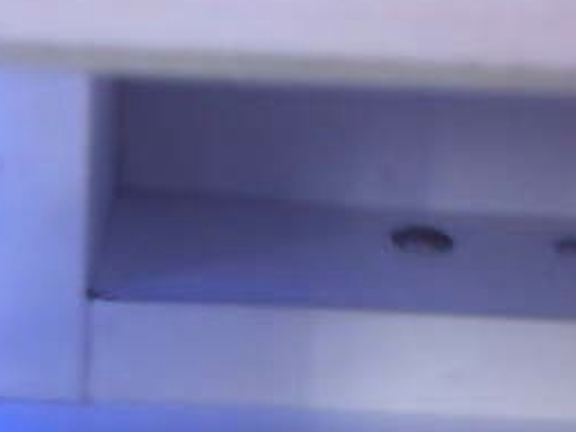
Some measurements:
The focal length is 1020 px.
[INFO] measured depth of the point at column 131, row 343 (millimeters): 171
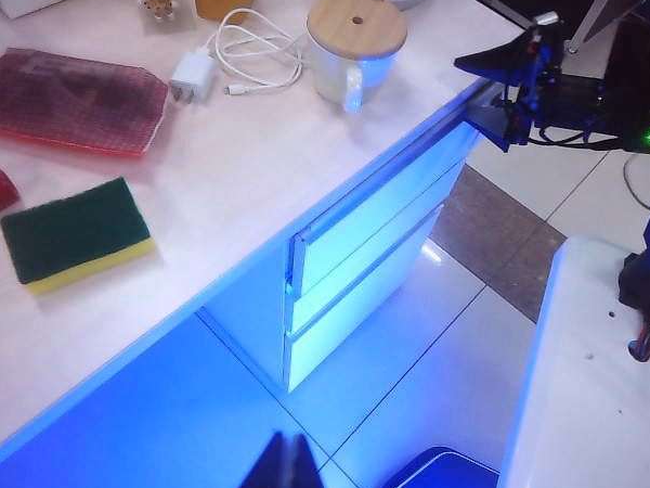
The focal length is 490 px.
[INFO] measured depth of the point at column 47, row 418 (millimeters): 372
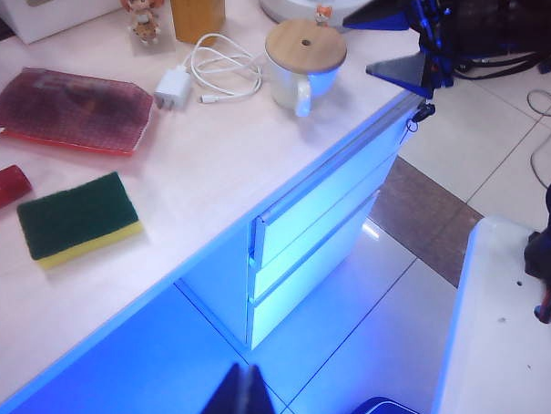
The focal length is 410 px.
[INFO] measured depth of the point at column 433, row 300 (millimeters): 1307
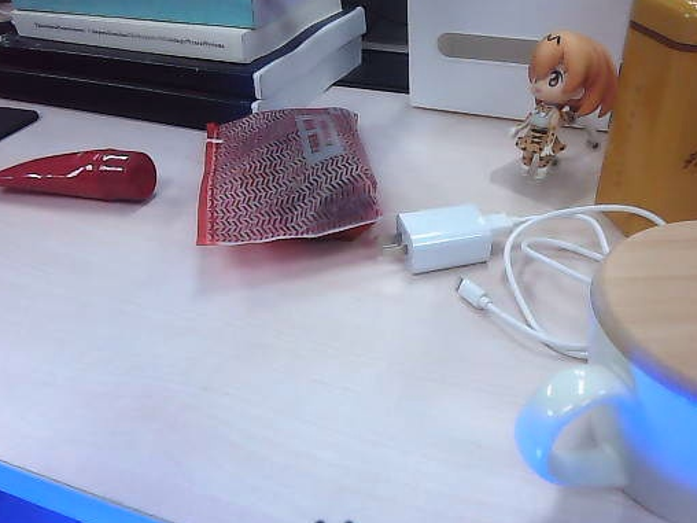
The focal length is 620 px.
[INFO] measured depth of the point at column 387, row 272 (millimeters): 360
